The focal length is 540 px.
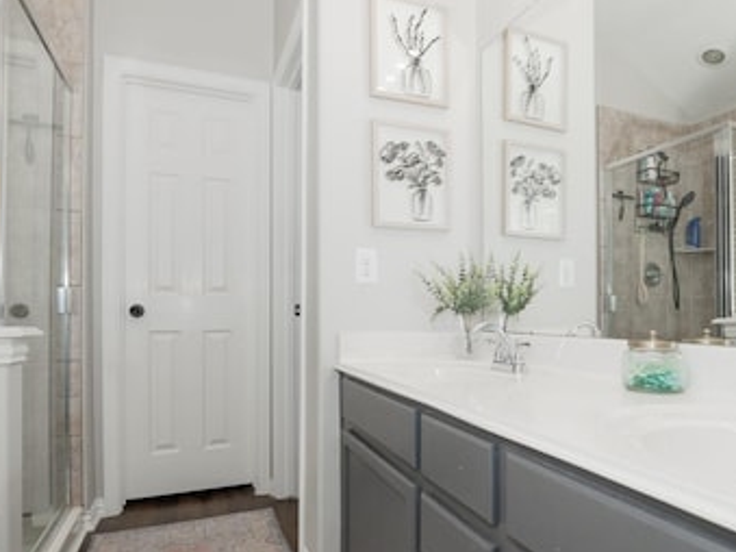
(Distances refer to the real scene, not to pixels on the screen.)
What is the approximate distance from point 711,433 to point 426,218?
1.29 m

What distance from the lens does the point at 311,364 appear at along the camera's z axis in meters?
1.96

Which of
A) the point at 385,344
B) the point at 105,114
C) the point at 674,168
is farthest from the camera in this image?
the point at 105,114

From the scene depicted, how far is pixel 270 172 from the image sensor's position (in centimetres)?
298

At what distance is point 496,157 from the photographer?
1.98 m

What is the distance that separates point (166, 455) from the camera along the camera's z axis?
112 inches

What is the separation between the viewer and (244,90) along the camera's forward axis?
3011 millimetres

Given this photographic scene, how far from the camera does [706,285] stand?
1157 mm

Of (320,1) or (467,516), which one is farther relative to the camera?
(320,1)

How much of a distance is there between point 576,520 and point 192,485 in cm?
261

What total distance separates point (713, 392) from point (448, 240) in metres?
1.13

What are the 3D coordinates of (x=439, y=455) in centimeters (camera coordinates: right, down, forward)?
(15, 37, 108)

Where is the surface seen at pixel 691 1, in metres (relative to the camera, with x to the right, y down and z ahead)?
(0.79, -0.66, 1.27)

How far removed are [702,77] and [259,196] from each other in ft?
7.35

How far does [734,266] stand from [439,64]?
1.36 metres

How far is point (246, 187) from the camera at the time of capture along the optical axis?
3.01 m

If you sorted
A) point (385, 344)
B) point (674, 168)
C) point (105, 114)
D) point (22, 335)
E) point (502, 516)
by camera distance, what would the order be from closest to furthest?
point (502, 516) < point (674, 168) < point (22, 335) < point (385, 344) < point (105, 114)

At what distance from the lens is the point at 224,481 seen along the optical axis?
9.64 feet

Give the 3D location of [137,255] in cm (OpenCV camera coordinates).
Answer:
(-112, -9, 283)

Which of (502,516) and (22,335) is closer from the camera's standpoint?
(502,516)

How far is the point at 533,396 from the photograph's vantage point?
116 cm

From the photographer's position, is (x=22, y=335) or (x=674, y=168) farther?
(x=22, y=335)

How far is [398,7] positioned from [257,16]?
1.31m
